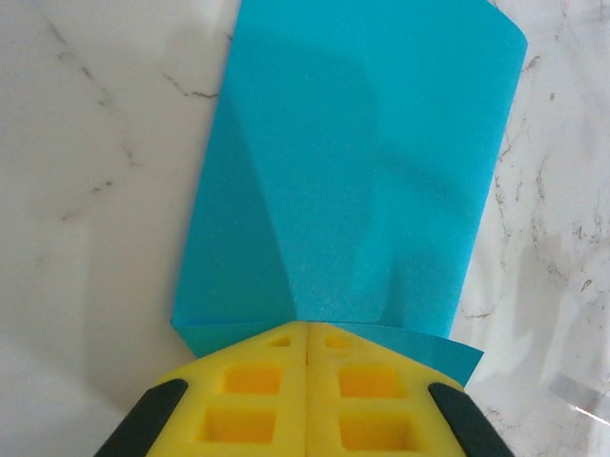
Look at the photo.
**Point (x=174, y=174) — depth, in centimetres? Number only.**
6.9

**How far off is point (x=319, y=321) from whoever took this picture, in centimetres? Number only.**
9.6

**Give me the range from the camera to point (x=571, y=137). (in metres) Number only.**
0.170

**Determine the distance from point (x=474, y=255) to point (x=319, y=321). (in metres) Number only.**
0.072

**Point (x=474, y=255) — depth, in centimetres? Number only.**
13.7

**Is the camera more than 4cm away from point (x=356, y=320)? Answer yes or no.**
Yes.

